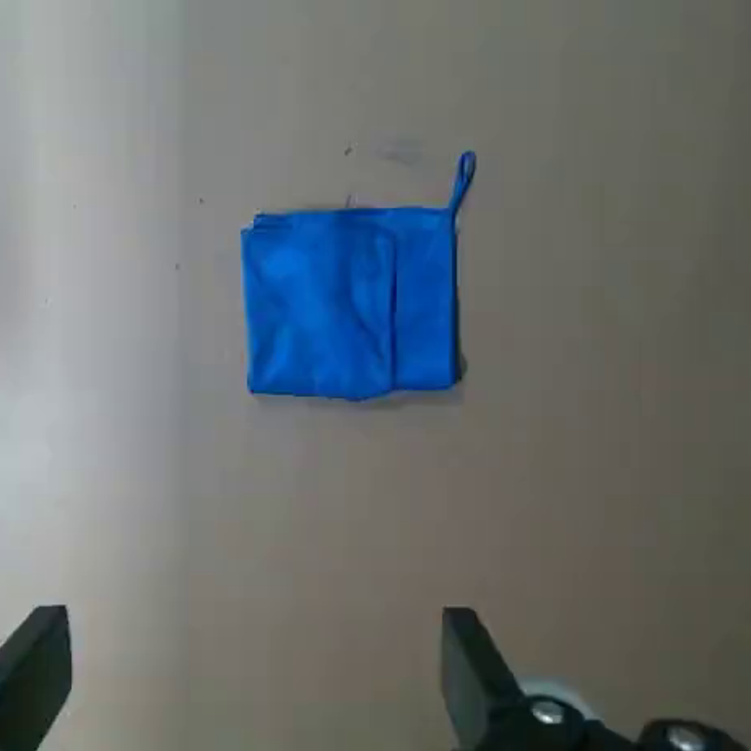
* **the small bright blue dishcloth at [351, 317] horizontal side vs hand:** Right
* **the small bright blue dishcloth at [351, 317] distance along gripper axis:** 36.2 cm
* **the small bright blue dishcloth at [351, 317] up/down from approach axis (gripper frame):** Up by 7.4 cm
